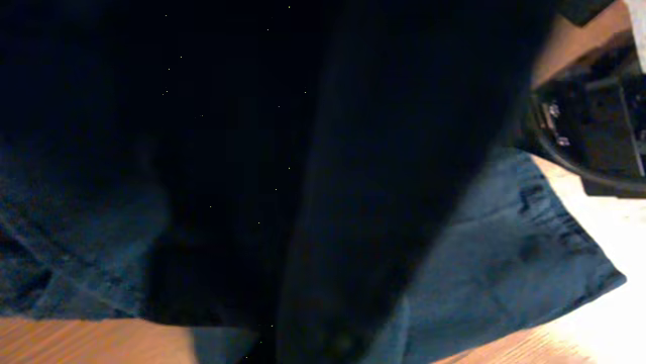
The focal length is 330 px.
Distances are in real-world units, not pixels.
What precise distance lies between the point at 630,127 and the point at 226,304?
251 mm

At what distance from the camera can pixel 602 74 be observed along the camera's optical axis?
0.523 feet

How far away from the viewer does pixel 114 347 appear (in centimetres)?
25.6

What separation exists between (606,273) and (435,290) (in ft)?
0.422

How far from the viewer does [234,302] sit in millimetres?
222

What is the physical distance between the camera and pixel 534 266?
23.8 centimetres

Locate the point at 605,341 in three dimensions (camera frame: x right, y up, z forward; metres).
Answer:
(0.219, -0.124, 0.253)

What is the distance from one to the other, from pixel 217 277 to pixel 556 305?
9.48 inches

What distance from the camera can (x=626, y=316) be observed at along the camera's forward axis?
10.01 inches

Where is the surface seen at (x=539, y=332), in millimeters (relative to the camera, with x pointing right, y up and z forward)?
(168, -117, 253)

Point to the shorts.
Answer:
(505,254)

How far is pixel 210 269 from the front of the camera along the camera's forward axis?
22.3 centimetres

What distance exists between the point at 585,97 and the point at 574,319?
18.7 cm

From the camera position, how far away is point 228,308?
0.222m

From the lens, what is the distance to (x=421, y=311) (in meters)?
0.222
